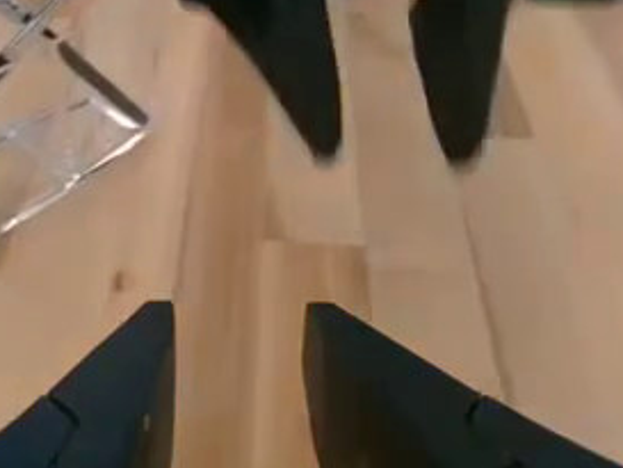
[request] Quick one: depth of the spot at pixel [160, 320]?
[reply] 97 mm
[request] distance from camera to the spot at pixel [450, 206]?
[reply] 347 mm
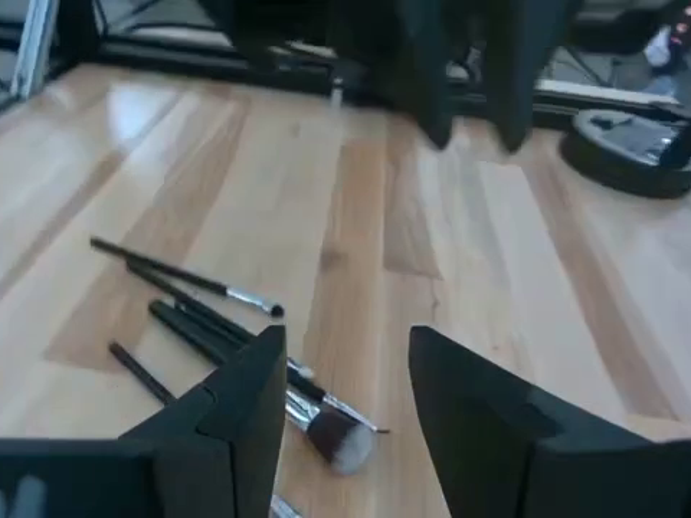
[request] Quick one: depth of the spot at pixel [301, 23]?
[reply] 189 mm
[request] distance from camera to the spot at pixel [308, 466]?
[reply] 208 mm
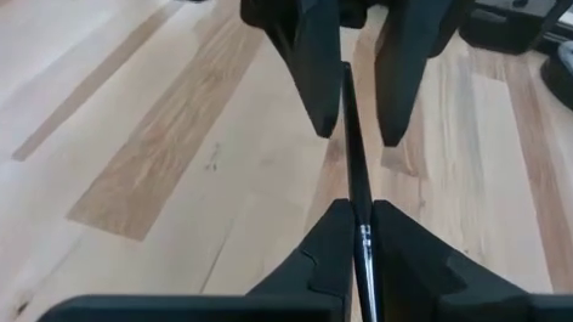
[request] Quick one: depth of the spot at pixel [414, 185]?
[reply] 292 mm
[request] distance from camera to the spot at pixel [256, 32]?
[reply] 387 mm
